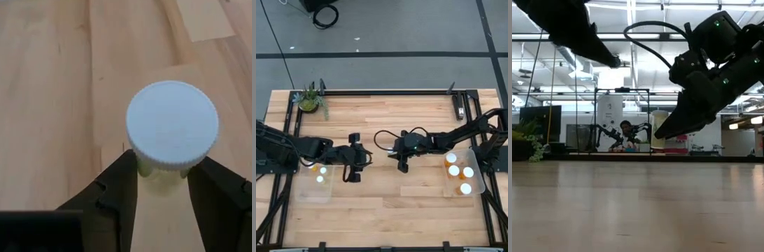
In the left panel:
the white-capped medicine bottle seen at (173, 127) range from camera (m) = 0.068
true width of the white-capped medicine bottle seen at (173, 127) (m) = 0.026
